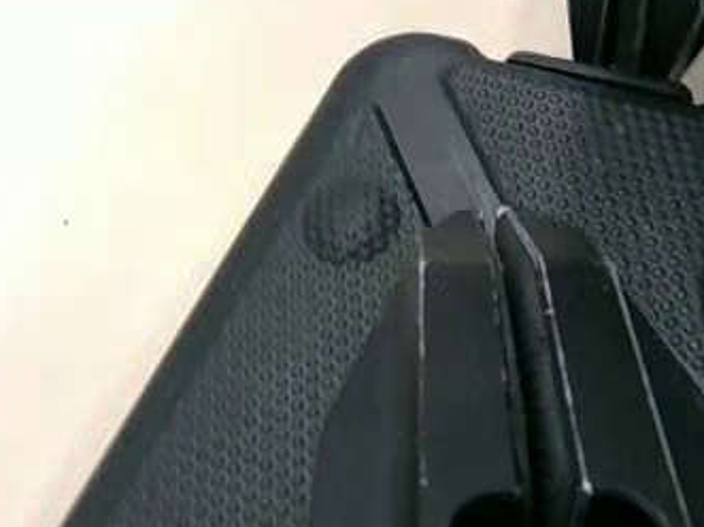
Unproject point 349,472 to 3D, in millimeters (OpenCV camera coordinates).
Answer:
(0, 15, 62)

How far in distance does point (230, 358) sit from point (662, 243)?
0.054 m

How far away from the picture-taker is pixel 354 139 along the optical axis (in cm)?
12.1

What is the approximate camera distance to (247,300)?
11.0 cm

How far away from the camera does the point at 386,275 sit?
10.5cm

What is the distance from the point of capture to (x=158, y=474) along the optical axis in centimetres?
9.6

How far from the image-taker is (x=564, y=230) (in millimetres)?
93

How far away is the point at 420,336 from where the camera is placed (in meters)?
0.068

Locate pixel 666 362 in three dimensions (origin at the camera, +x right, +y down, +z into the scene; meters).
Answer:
(0.026, 0.008, 0.066)

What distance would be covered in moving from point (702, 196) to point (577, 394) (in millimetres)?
47

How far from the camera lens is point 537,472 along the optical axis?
6.3 cm

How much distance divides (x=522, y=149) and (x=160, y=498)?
0.202 ft

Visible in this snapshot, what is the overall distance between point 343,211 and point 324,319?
18 millimetres

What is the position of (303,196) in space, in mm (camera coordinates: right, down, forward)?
(-7, -9, 119)

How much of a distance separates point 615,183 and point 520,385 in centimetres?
4.7

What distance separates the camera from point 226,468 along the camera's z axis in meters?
0.094

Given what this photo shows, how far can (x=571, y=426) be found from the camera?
6.2 centimetres
